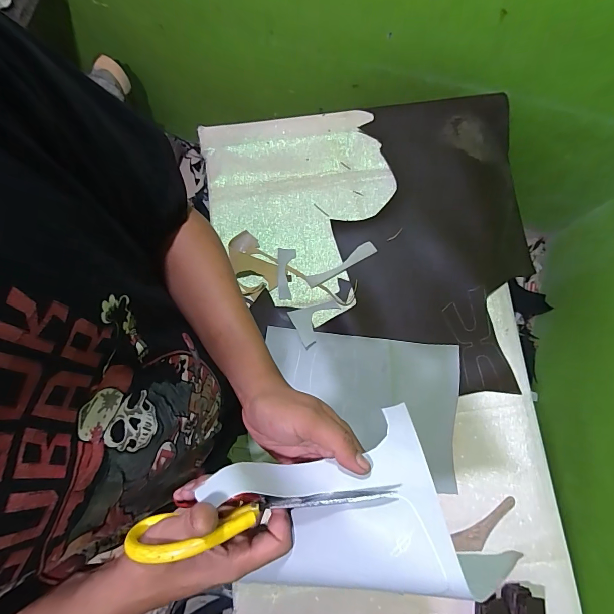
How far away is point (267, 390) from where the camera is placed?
1.040 feet

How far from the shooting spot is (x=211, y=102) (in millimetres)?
1259

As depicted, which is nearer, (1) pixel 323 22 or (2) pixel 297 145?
(2) pixel 297 145

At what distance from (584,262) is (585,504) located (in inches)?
29.40

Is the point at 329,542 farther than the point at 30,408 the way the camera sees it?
Yes

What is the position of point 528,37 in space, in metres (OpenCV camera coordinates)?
(0.478, -0.580, 0.768)

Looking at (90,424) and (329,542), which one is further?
(329,542)

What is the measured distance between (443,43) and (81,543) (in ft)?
3.618

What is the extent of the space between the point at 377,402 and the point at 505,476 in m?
0.259

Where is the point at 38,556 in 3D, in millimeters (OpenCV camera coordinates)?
(-182, 169, 241)

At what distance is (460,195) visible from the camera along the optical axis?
2.422ft

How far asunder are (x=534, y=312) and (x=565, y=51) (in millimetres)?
889

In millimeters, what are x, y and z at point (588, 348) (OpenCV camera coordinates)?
(879, 129, 1114)

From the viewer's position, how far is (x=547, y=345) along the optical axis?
1292 millimetres

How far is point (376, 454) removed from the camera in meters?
0.304

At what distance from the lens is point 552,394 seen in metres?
1.242

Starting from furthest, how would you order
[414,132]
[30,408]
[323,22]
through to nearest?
1. [323,22]
2. [414,132]
3. [30,408]

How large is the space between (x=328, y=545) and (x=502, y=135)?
86.8cm

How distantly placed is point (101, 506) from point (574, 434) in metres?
1.329

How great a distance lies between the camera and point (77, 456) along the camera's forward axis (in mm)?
253

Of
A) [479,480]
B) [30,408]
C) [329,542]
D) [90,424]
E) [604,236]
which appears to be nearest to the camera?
[30,408]

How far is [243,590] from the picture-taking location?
628mm

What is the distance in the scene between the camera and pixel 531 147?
1.051 metres
